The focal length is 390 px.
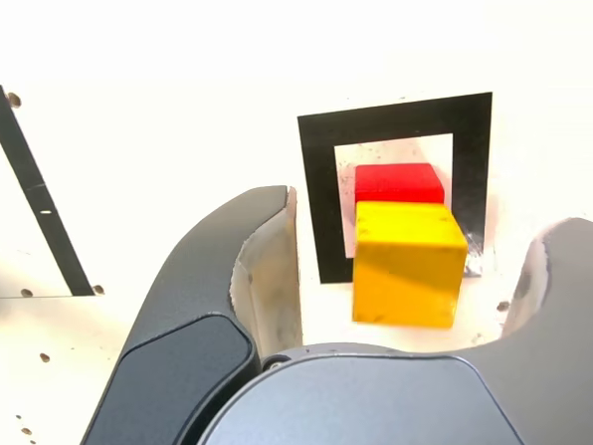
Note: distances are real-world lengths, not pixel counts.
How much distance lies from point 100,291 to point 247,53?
0.201 m

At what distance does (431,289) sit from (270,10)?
0.150m

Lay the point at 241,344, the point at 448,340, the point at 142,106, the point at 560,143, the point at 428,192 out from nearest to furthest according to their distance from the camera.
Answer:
1. the point at 241,344
2. the point at 428,192
3. the point at 560,143
4. the point at 142,106
5. the point at 448,340

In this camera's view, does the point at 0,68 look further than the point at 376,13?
Yes

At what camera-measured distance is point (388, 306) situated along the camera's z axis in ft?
0.511

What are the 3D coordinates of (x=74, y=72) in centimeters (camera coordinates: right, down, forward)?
(-12.5, -8.5, 21.6)

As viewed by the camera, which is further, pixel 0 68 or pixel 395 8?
pixel 0 68

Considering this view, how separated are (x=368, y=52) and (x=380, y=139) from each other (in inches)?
1.73

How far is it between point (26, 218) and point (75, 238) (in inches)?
1.44

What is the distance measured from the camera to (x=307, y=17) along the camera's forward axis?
0.619 feet

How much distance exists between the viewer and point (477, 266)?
0.231 metres

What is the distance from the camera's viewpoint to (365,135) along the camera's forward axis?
0.208 meters

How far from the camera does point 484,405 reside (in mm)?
52

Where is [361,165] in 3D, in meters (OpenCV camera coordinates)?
(0.036, -0.031, 0.215)

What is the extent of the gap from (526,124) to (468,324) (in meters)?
0.126

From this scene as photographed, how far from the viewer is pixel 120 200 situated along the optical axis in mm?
247

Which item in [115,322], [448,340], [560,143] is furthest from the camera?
[115,322]

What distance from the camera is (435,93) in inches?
7.67

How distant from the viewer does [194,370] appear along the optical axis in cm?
6.4

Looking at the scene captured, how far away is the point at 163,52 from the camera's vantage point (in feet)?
0.672

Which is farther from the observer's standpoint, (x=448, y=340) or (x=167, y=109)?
(x=448, y=340)

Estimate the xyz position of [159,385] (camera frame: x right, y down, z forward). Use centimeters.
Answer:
(-2.2, 2.7, 6.2)

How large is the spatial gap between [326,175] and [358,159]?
0.065 feet
